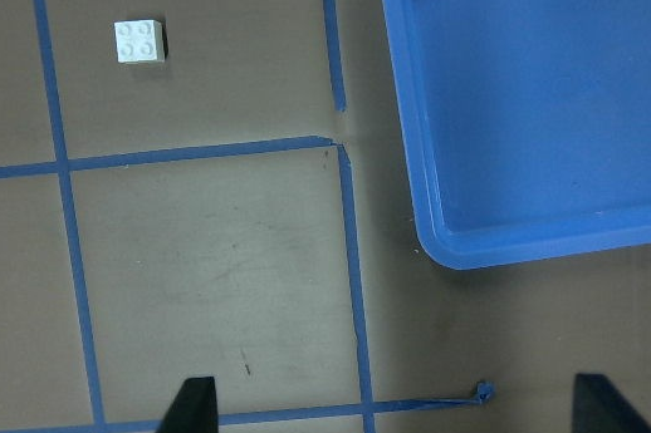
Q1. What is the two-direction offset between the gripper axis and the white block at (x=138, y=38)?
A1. Left 18.8 centimetres; up 13.4 centimetres.

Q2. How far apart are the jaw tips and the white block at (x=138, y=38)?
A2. 40.3 centimetres.

